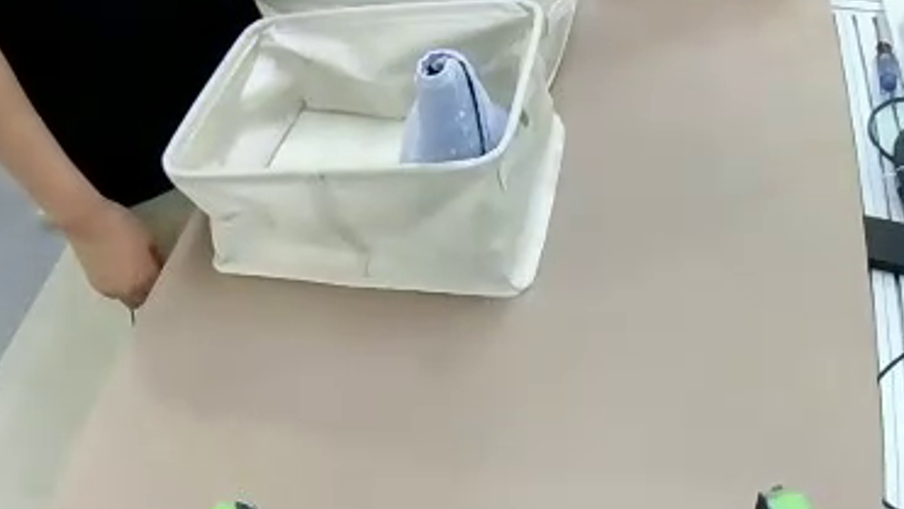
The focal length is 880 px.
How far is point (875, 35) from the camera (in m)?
1.08
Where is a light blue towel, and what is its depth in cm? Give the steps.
Location: (454, 125)
Edge pixels: (455, 52), (455, 159)
Apparent span = 159 - 52 = 107 px
Physical span ≈ 7.4 cm
Depth = focal length * physical span / apparent span = 880 * 7.4 / 107 = 60.9 cm
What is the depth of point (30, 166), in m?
0.77
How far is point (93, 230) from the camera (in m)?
0.83
